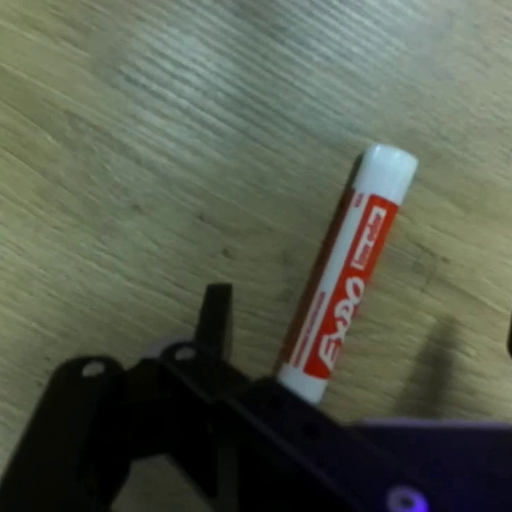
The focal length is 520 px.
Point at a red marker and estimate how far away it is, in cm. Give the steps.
Location: (342, 284)
Opposite edges: (317, 260), (368, 281)
Size in pixels = √((368 − 317)² + (281 − 260)²) = 55 px
Actual size ≈ 1.9 cm
Distance from the camera = focal length × actual size ÷ size in pixels = 520 × 1.9 ÷ 55 = 18.0 cm
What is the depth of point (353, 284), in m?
0.177
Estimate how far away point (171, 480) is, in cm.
18.4
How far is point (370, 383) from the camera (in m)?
0.192
